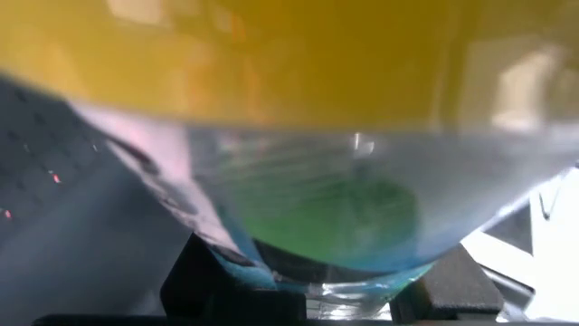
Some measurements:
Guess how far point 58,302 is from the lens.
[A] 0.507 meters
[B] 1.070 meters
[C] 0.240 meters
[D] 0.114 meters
C

